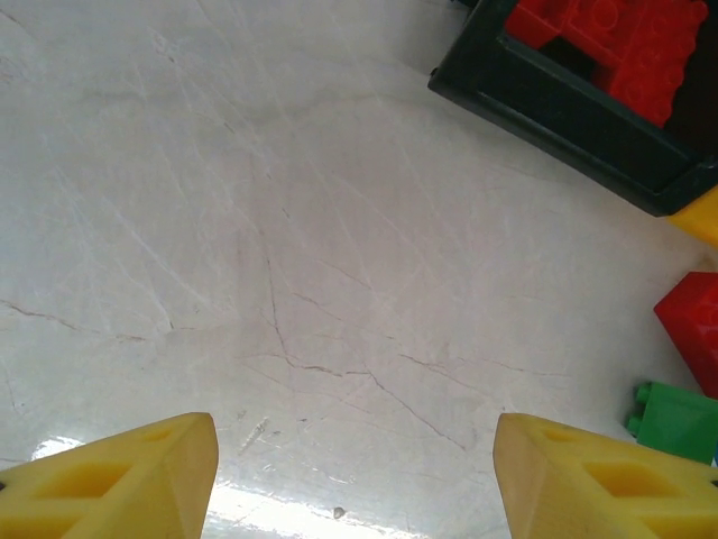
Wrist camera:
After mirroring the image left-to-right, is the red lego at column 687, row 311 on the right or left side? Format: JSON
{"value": "left"}
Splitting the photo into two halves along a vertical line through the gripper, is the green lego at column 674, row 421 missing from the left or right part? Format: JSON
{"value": "left"}
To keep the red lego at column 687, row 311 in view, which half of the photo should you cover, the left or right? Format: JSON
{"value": "left"}
